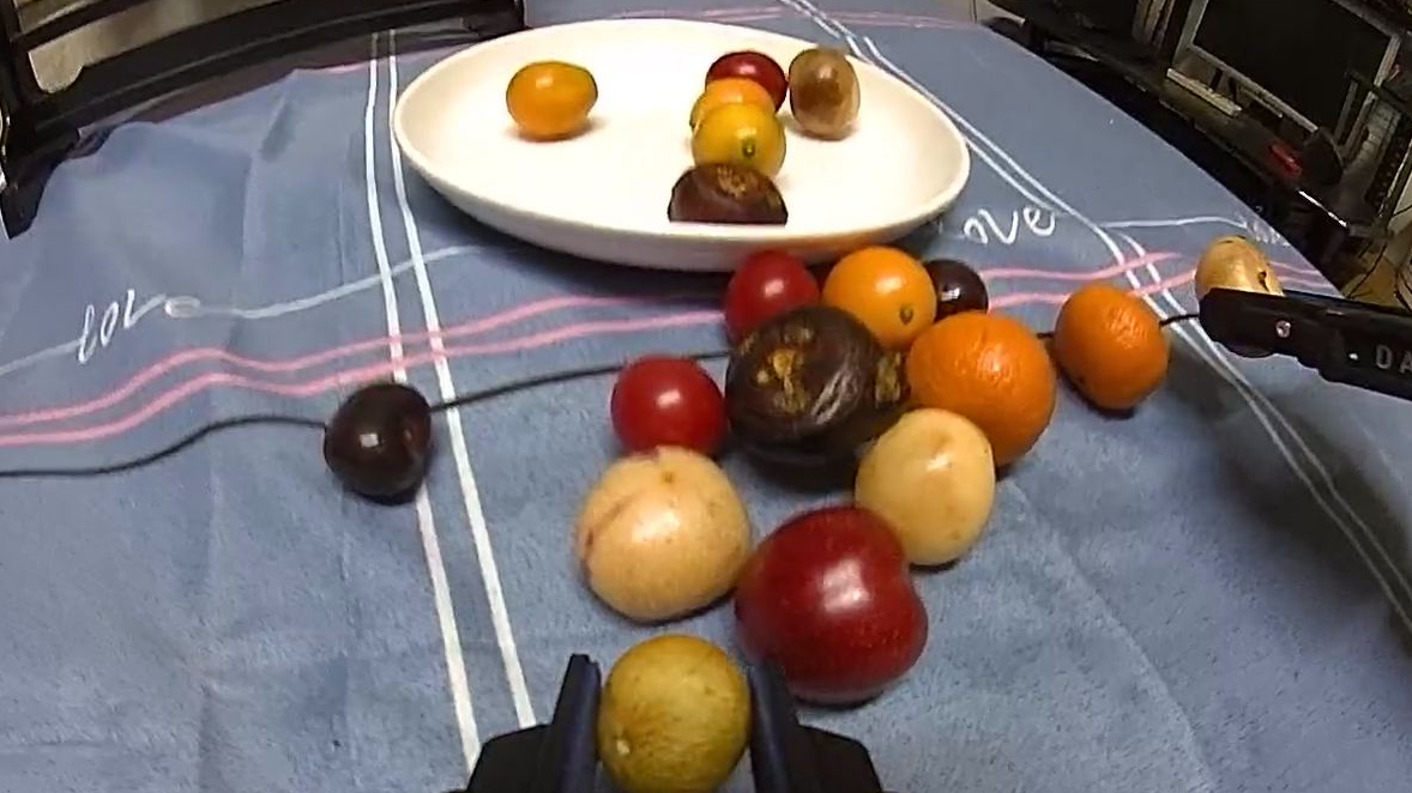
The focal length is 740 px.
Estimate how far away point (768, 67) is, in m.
0.311
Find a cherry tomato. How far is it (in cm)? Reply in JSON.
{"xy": [667, 399], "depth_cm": 18.4}
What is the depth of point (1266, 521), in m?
0.198
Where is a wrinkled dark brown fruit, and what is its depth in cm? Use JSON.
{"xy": [713, 194], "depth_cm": 24.0}
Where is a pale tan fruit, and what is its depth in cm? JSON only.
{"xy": [673, 719], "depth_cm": 10.9}
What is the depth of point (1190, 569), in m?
0.183
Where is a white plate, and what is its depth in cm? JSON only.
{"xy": [613, 162], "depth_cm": 30.0}
